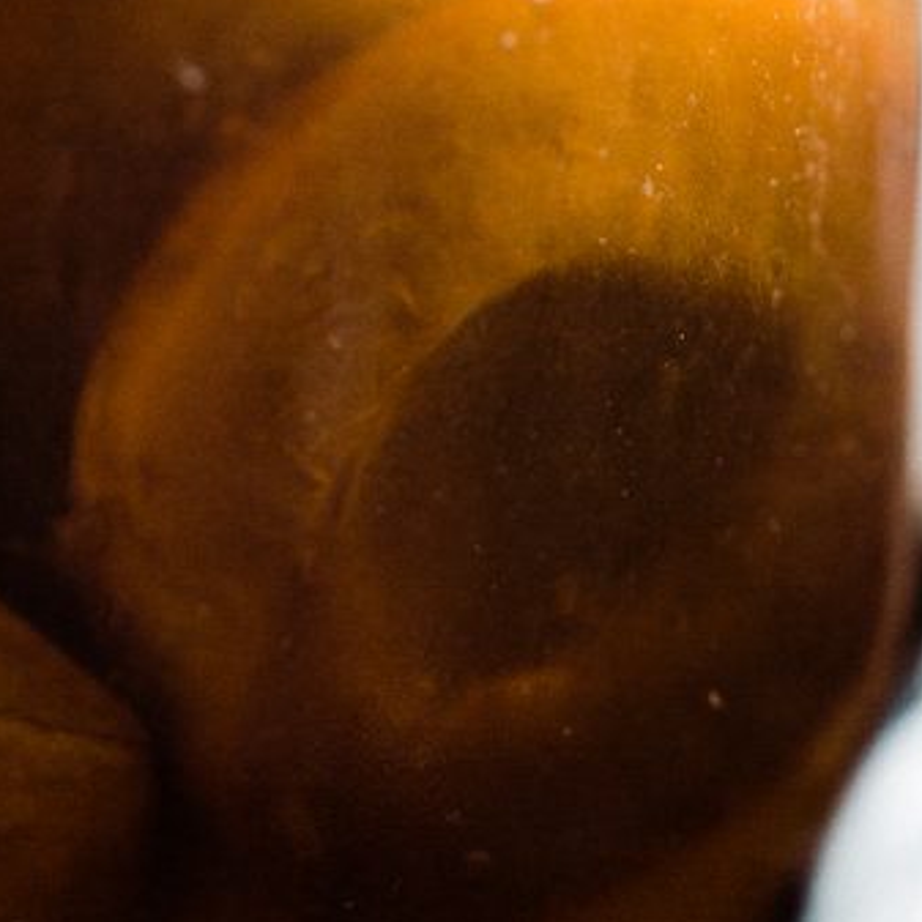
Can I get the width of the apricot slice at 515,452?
4.5 centimeters

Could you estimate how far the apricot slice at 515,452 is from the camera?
19.0 centimeters

